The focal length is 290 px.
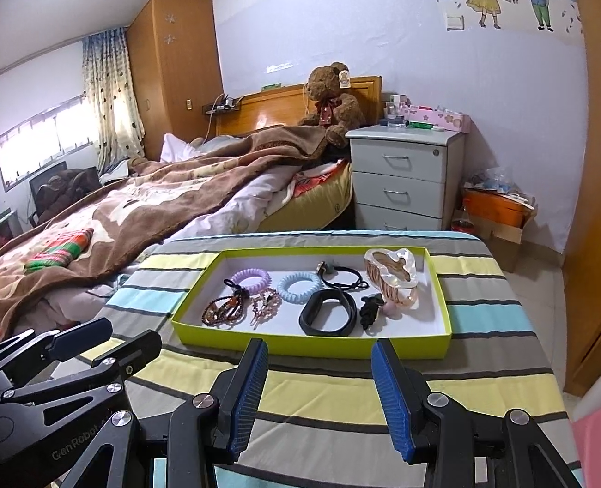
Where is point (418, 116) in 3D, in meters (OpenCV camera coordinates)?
(0.516, -0.588, 1.112)

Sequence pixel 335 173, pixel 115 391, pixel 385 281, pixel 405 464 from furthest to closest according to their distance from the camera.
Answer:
pixel 335 173 → pixel 385 281 → pixel 405 464 → pixel 115 391

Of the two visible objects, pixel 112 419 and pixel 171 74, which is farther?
pixel 171 74

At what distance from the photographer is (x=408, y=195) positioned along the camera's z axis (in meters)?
1.014

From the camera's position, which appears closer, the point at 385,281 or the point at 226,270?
the point at 385,281

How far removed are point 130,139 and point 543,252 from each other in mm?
3281

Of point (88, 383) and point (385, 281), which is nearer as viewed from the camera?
point (88, 383)

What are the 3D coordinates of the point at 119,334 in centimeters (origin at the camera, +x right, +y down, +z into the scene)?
(-24.1, 11.1, 30.6)

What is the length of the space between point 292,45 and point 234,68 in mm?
629

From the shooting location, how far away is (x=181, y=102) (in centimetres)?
192.3

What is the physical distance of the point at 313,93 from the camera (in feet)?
3.920

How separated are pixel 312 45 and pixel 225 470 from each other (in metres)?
1.930

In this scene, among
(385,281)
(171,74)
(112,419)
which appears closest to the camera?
(112,419)

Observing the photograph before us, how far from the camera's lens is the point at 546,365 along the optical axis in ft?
0.580

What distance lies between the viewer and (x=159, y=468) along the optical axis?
0.155 meters

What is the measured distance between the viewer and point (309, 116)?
1.302 m

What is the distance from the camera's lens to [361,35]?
124.7 centimetres

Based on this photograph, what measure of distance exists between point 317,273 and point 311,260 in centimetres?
2.7

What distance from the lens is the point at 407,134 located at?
0.923m

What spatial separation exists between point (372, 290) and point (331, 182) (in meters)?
0.848

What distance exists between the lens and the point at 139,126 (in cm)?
225.3

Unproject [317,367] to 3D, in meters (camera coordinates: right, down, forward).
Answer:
(0.015, 0.111, 0.238)

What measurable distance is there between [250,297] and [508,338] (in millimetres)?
298
